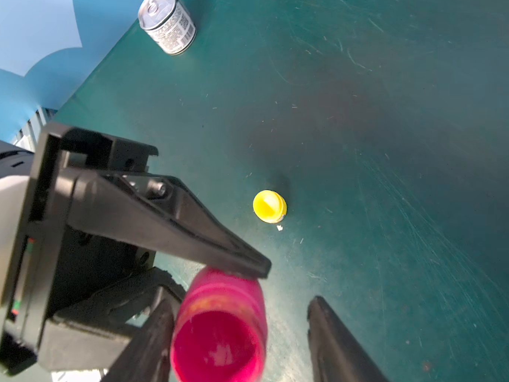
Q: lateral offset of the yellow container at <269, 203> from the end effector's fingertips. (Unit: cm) From here, 3.5 cm to the right.
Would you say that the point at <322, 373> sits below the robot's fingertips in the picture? Yes.
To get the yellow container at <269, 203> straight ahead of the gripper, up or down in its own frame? It's down in the gripper's frame.
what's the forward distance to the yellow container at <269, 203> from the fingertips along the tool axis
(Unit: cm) Roughly 17.3 cm.
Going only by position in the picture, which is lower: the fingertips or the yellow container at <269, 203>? In the picture, the fingertips appear lower than the yellow container at <269, 203>.
